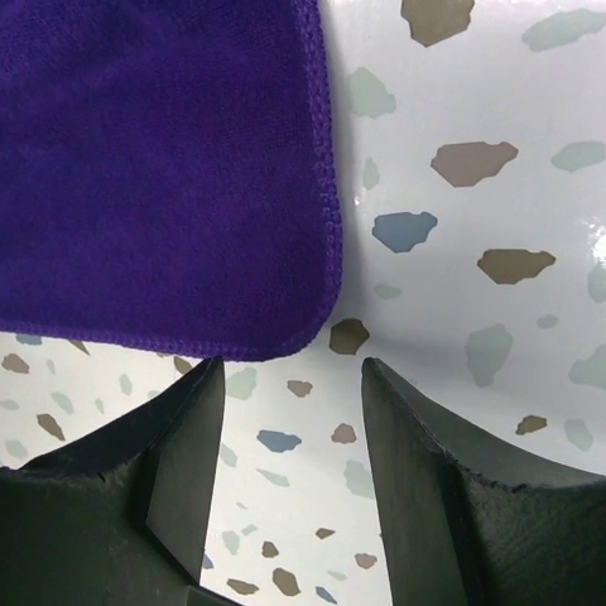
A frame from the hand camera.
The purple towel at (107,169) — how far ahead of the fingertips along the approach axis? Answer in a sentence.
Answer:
Along where the gripper points, the separation between its tips and the purple towel at (107,169) is 2.6 inches.
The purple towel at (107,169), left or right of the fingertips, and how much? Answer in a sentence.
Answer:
Centering the tool tip on the purple towel at (107,169) calls for a sideways translation of 2.5 inches to the left.
